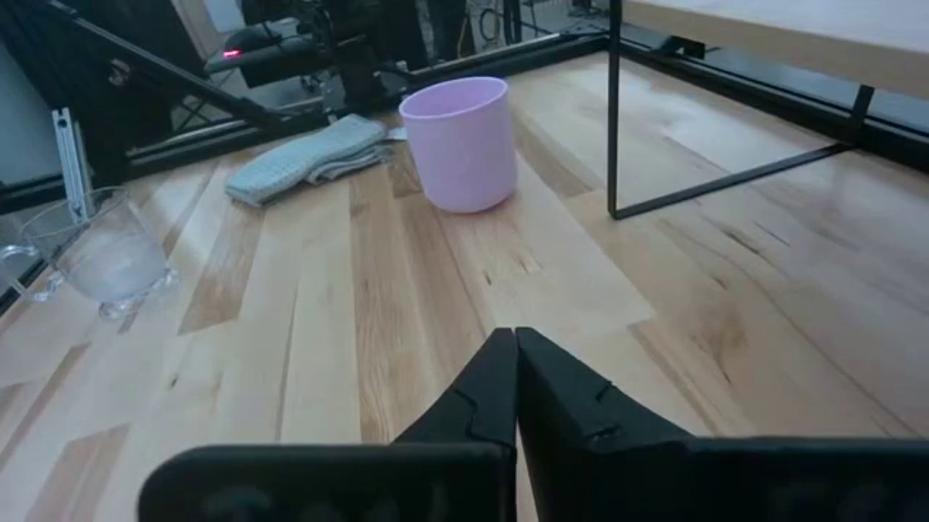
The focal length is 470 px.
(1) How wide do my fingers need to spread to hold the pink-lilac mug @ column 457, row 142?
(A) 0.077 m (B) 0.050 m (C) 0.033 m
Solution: (A) 0.077 m
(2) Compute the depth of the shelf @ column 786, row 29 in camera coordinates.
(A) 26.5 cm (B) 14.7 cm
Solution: (B) 14.7 cm
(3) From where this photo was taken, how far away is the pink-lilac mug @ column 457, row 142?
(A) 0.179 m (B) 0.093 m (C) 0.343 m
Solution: (C) 0.343 m
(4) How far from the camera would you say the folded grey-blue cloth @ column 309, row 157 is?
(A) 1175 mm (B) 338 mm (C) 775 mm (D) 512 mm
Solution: (D) 512 mm
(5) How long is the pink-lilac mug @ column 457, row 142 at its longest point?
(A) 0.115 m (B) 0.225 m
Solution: (A) 0.115 m
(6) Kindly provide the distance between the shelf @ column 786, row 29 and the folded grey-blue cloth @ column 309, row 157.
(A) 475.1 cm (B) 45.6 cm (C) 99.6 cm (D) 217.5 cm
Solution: (B) 45.6 cm
